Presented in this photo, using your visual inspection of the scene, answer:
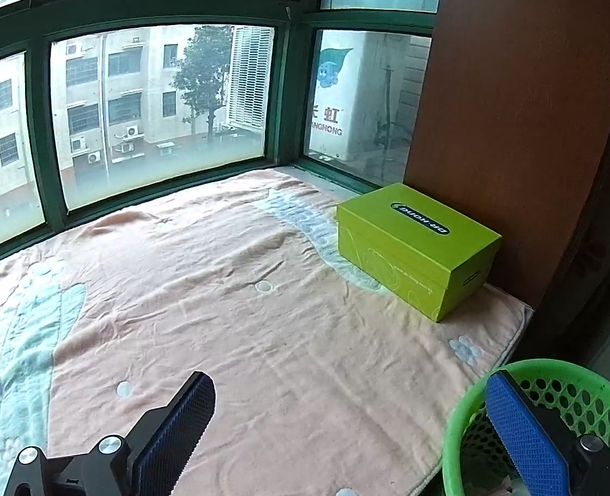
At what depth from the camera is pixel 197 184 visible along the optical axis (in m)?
0.79

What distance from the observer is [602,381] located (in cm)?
24.8

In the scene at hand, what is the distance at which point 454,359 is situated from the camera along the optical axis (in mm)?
345

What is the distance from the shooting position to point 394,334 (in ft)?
1.26

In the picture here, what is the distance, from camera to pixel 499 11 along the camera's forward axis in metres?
0.33

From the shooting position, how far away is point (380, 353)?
360mm

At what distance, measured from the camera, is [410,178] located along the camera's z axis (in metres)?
0.55

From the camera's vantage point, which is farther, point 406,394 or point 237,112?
point 237,112

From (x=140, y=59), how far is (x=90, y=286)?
481mm

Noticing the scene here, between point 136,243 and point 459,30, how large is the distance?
631 mm

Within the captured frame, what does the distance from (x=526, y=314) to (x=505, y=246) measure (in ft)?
0.36

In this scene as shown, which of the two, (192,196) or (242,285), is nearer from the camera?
(242,285)

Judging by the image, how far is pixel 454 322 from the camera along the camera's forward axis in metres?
0.41

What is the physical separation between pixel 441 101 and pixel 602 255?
521 mm

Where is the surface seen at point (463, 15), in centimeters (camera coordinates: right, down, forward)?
(21.9, -36.0, 37.4)

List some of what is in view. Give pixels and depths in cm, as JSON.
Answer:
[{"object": "brown wooden panel", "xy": [523, 100], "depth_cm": 35.9}, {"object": "peach blanket", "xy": [185, 302], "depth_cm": 42.5}, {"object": "lime-green box", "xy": [414, 248], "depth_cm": 39.7}]

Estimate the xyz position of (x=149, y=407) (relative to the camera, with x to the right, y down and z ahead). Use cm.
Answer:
(-16.2, 15.3, 28.5)

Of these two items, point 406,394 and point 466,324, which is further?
point 466,324
